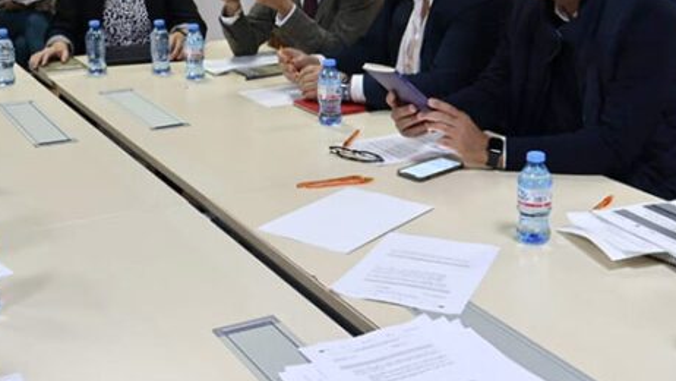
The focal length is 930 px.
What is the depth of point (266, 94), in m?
3.039
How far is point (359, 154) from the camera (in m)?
2.363
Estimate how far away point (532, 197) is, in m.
1.773
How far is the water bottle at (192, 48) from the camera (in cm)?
335.0
